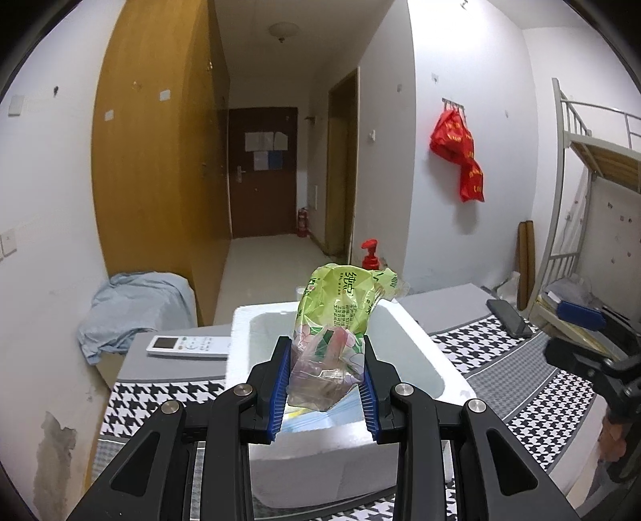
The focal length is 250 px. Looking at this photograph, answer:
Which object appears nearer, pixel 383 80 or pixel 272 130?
pixel 383 80

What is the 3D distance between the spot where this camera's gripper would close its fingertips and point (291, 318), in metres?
0.132

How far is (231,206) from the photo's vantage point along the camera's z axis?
3478 mm

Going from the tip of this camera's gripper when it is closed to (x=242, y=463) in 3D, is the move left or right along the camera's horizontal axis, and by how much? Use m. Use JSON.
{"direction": "left", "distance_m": 0.021}

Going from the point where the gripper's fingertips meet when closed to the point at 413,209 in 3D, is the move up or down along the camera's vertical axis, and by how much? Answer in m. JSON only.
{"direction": "up", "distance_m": 0.448}

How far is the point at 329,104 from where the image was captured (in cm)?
228.1

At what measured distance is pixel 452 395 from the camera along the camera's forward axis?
0.147 metres

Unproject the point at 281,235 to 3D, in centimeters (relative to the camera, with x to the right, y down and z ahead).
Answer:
(-65.5, -70.3, 386.9)

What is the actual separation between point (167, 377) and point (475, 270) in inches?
80.73

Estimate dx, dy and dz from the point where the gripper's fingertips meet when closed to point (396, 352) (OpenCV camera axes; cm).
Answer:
(7.5, 3.9, 10.3)

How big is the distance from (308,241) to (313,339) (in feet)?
11.707

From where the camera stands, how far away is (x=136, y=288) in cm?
103.9

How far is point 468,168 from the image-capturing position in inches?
49.54

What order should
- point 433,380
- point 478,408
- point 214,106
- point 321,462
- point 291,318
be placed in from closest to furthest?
point 478,408
point 321,462
point 433,380
point 291,318
point 214,106

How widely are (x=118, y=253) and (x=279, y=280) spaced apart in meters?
1.564

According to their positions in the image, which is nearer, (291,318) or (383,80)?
(291,318)

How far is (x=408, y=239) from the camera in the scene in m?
1.424

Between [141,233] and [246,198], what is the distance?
2.620 m

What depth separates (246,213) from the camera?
11.808ft

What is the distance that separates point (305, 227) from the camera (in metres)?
3.746

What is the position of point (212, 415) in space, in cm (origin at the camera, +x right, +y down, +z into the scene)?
(-3.4, 4.3, 6.3)

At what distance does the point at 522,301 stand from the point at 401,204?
1.574m

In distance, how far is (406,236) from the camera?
4.727 feet

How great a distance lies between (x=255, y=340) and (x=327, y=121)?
9.301 ft

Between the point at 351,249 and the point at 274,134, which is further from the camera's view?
the point at 274,134

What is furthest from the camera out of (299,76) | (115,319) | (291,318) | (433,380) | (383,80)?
(299,76)

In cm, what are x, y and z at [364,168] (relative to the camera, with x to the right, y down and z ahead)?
(34.0, -89.0, 182.9)
